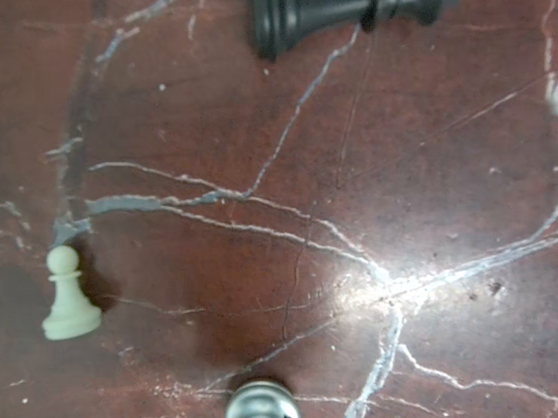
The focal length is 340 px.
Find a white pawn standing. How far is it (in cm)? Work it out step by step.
Position in the image: (69, 293)
Endpoints: (46, 257), (78, 336)
Size in the image = √((78 - 46)² + (336 - 257)²) = 85 px
True size ≈ 2.4 cm
Depth = focal length × true size / size in the image = 340 × 2.4 / 85 = 9.6 cm
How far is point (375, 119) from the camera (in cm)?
9.0
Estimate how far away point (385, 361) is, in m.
0.11
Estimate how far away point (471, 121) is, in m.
0.09
